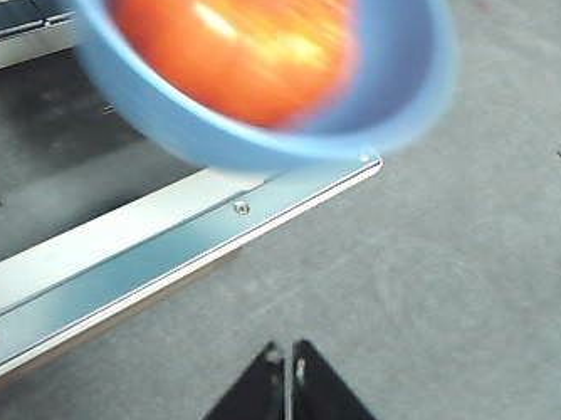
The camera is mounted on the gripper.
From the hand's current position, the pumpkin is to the left.
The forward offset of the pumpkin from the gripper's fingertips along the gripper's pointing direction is 147 mm.
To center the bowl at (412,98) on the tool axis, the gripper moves 42 mm to the right and 4 mm up.
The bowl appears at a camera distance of 271 mm.
